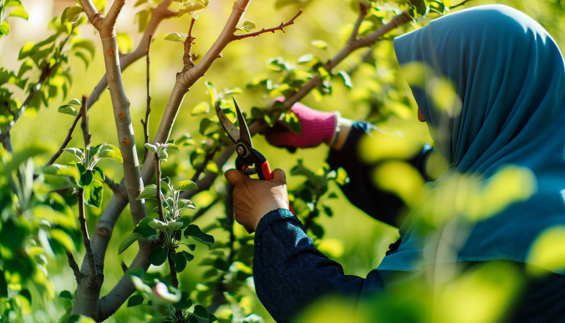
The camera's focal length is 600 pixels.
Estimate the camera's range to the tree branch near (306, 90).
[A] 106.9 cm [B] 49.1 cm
A
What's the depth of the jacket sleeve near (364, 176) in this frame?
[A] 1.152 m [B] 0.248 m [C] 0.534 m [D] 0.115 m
A
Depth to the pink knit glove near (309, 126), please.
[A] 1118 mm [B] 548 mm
A
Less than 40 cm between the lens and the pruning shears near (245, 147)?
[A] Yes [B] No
B
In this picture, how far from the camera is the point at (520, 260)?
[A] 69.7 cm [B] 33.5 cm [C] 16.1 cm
A
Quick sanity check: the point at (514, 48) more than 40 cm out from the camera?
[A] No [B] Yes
B
